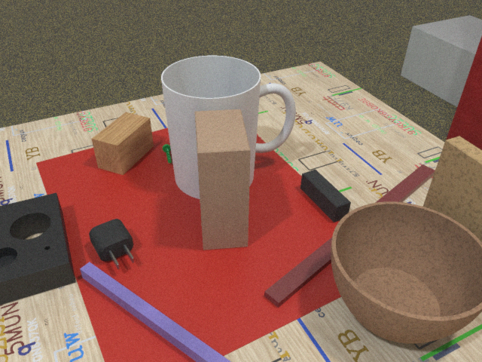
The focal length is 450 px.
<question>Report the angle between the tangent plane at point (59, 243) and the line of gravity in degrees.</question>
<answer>90</answer>
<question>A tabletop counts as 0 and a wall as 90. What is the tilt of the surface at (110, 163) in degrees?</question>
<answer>90</answer>
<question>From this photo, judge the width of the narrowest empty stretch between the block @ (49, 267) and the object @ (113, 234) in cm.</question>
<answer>1.8</answer>
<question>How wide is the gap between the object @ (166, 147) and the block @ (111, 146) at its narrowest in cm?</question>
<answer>1.5</answer>
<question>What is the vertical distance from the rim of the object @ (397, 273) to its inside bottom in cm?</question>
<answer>5.4</answer>
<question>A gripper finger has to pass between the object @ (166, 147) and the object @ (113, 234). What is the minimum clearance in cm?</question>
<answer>10.9</answer>
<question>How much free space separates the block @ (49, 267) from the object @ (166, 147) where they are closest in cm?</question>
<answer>11.9</answer>
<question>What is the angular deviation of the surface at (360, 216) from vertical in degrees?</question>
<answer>5</answer>
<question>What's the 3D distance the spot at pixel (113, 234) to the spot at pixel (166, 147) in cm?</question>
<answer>15.7</answer>
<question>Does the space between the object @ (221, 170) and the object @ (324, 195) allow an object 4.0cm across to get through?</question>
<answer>yep</answer>
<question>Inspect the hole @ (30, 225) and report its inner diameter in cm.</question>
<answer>3.3</answer>
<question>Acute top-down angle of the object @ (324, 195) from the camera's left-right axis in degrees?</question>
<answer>63</answer>
